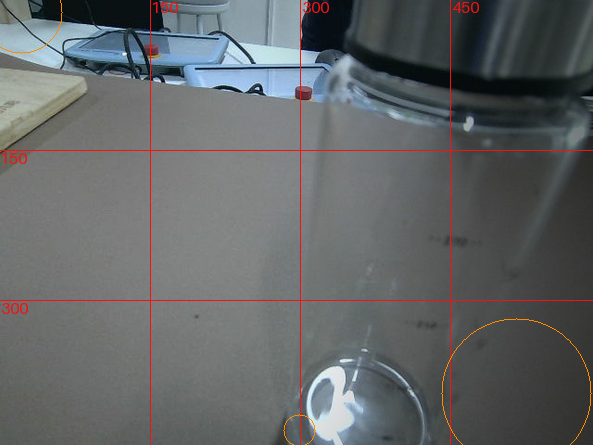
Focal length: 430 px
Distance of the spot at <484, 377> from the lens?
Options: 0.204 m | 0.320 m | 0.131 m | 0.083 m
0.204 m

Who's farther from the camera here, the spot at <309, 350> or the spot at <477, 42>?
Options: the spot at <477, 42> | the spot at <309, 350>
the spot at <309, 350>

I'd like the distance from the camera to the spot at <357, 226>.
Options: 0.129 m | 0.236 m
0.236 m

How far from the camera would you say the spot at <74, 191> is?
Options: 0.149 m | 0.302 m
0.302 m

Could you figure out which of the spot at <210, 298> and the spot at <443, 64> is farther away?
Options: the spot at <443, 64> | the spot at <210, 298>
the spot at <210, 298>

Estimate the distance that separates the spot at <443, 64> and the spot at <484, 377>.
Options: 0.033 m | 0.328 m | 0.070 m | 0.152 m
0.152 m

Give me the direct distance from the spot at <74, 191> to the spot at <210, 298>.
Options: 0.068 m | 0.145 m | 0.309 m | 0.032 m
0.145 m

